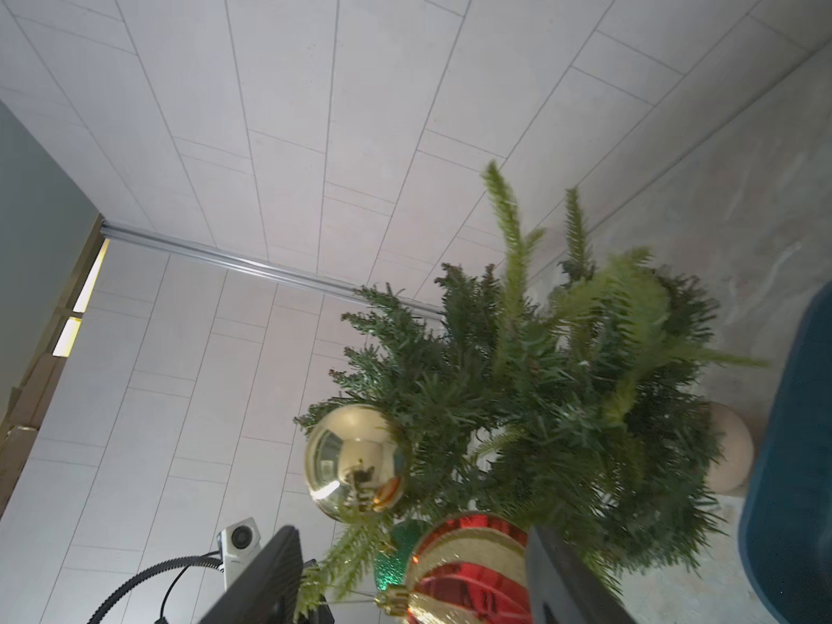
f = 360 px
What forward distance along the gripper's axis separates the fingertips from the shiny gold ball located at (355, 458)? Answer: 7.1 cm.
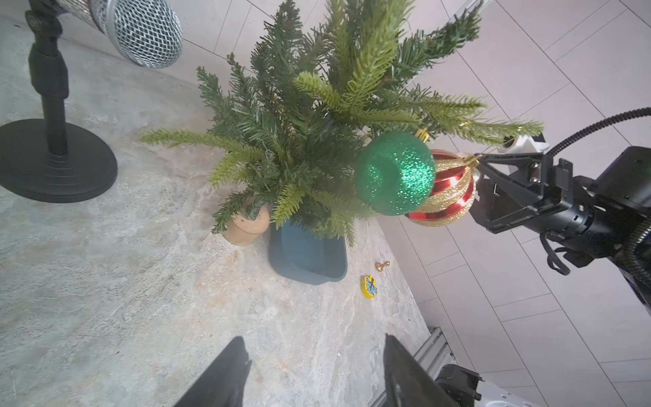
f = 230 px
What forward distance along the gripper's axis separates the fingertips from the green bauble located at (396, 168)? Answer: 8.0 cm.
